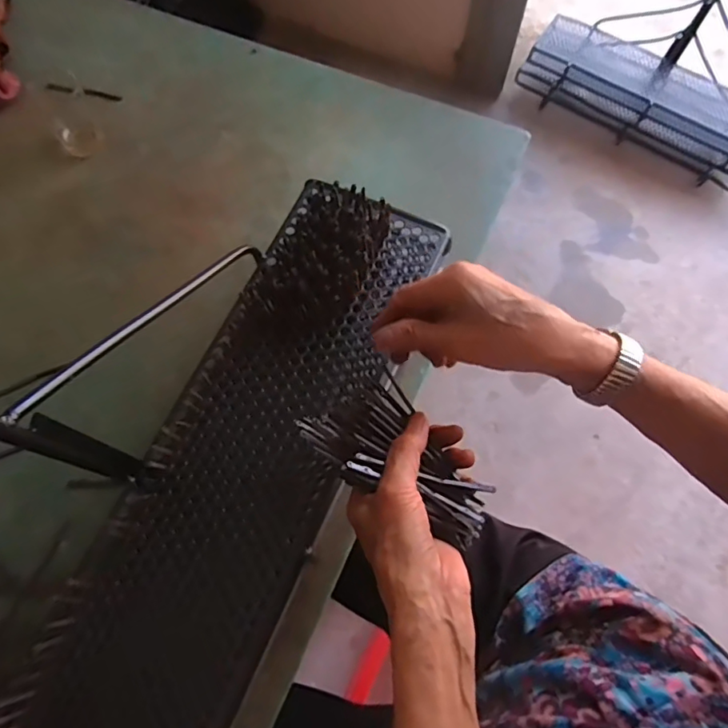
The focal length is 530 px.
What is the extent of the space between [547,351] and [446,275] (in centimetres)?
8.1

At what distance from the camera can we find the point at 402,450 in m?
0.35

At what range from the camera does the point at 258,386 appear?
433 millimetres

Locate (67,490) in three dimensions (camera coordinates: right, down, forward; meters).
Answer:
(-0.275, 0.117, 0.496)

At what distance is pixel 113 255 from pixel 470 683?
0.53m

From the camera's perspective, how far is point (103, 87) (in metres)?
0.65

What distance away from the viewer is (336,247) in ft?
1.46

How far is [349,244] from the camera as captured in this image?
1.461ft

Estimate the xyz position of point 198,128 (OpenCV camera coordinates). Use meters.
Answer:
(-0.198, -0.283, 0.640)

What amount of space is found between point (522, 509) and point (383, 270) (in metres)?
0.77

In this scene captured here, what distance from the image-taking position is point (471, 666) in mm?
310

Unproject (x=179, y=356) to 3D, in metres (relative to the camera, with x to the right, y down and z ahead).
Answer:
(-0.186, -0.008, 0.538)

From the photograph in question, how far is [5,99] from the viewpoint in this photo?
64.0 centimetres

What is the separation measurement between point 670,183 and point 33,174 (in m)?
1.47

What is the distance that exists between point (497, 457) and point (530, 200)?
664 mm

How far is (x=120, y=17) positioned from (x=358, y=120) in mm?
369

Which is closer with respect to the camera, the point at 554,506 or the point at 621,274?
the point at 554,506

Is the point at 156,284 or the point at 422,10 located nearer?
the point at 156,284

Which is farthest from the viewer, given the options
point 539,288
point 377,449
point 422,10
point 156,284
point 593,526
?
point 422,10

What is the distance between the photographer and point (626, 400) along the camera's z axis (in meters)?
0.35

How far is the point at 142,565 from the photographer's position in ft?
1.25

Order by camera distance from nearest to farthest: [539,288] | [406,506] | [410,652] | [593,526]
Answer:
[410,652] < [406,506] < [593,526] < [539,288]

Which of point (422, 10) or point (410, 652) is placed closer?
point (410, 652)
